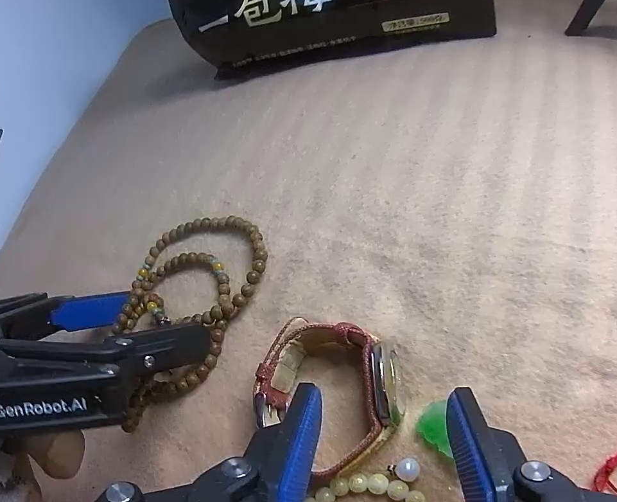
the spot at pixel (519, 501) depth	0.058 m
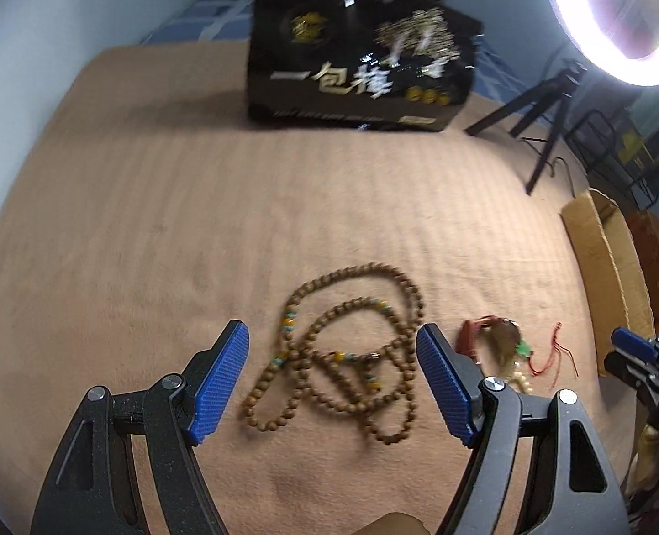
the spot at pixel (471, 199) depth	0.265 m
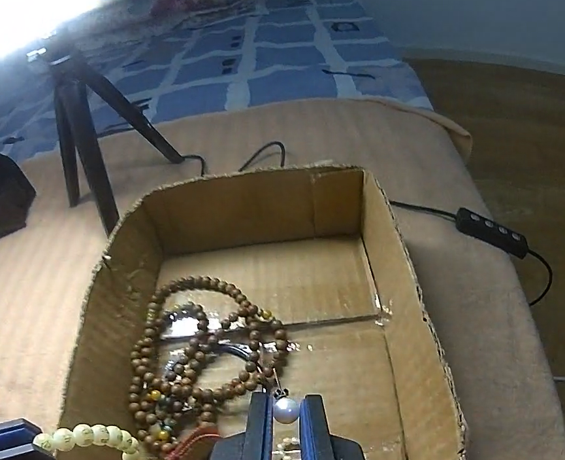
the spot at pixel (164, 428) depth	0.201 m
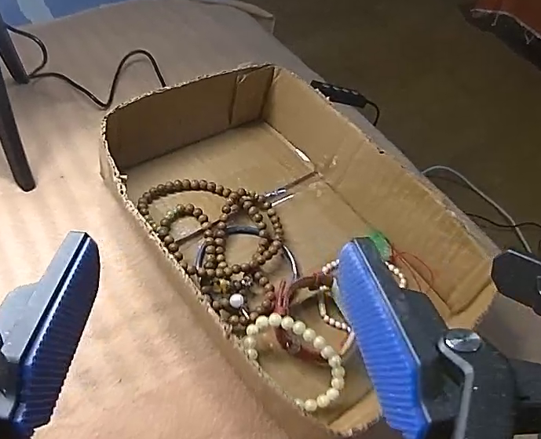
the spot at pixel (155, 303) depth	0.311 m
